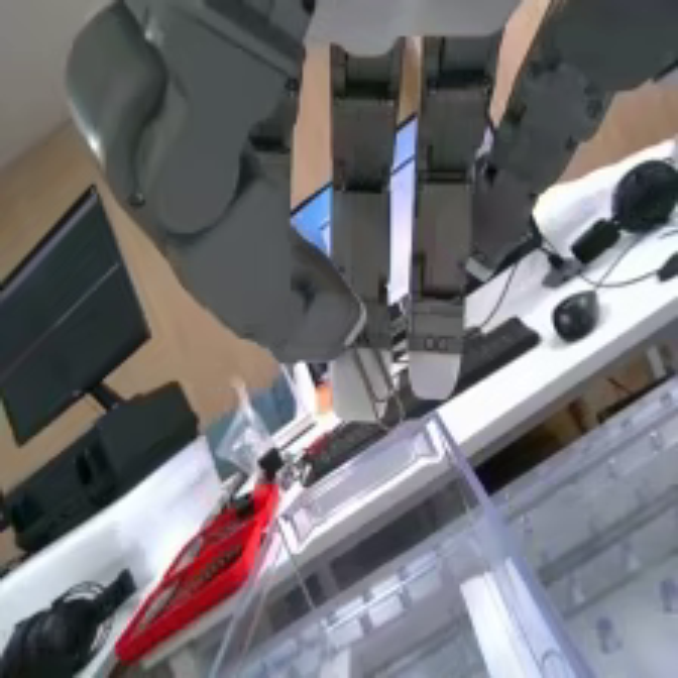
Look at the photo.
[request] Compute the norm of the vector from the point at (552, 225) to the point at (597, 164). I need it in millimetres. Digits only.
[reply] 1823
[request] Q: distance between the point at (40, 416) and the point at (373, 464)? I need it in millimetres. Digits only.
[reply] 1237
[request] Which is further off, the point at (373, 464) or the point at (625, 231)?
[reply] point at (625, 231)
